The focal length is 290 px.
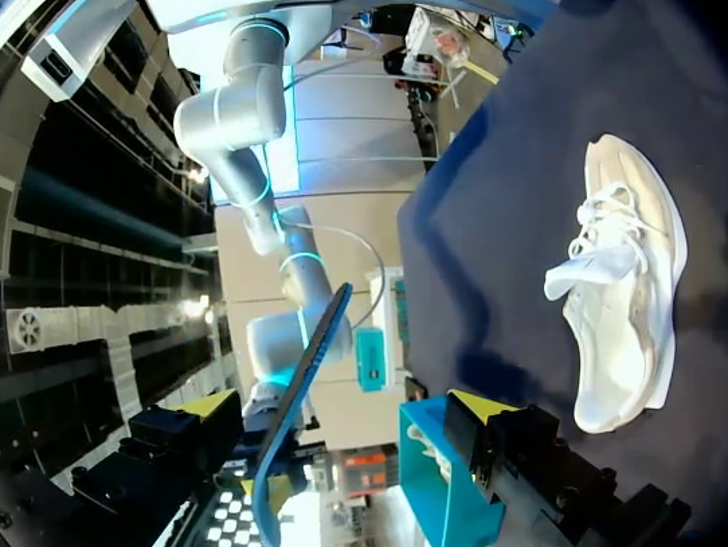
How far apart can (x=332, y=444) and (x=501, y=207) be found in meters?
2.745

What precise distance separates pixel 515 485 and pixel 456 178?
660 mm

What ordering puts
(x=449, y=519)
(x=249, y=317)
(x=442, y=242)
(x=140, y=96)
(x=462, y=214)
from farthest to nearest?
(x=140, y=96) > (x=249, y=317) > (x=442, y=242) > (x=462, y=214) > (x=449, y=519)

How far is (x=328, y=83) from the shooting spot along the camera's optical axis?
2.234 meters

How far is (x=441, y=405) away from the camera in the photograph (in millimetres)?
674

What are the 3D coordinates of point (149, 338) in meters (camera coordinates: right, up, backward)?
(-4.114, -1.206, -4.239)

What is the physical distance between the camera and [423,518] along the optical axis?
0.519 meters

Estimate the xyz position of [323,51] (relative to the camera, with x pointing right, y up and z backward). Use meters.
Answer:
(-0.364, 2.269, -2.225)

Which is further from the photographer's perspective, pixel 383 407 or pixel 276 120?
pixel 383 407

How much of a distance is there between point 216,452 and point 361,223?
2.255 m

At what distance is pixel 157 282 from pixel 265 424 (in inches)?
231.41

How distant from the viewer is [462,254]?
0.634 metres

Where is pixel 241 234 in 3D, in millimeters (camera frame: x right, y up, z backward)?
(-986, 324, -2131)

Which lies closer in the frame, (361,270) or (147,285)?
(361,270)

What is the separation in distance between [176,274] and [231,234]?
448.0 centimetres

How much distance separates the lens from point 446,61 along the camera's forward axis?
5.490 feet

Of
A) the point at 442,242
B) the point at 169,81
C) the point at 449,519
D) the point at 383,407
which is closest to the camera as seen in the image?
the point at 449,519

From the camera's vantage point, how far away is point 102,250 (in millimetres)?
3082

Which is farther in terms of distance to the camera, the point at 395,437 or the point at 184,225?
the point at 184,225

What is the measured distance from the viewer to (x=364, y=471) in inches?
135.01

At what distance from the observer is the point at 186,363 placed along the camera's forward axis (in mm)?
5469

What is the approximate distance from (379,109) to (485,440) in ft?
9.127

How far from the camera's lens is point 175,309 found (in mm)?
5242
